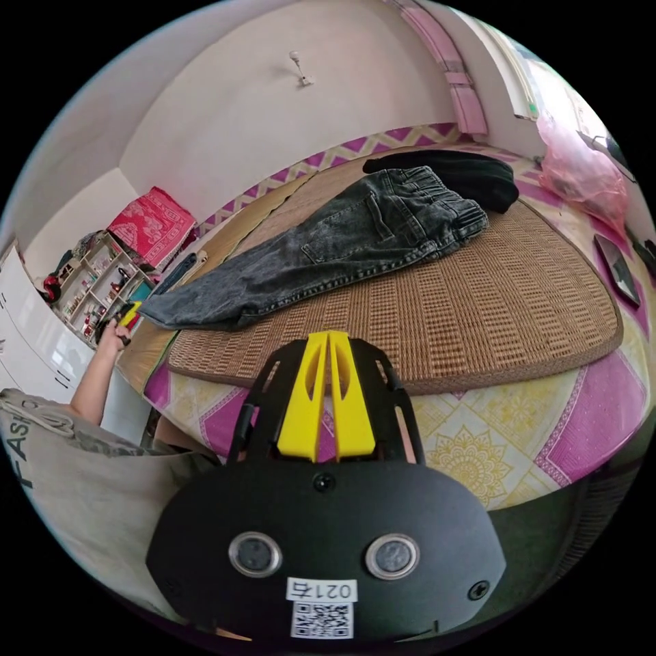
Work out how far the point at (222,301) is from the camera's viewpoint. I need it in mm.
510 mm.
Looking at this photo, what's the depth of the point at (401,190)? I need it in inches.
15.7 in, roughly.
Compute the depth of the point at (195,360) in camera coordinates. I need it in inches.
The depth is 16.5 in.
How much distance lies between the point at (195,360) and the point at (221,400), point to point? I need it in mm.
Close to 176 mm.
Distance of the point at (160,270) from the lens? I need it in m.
2.041 m from the camera.
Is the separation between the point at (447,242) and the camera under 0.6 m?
yes
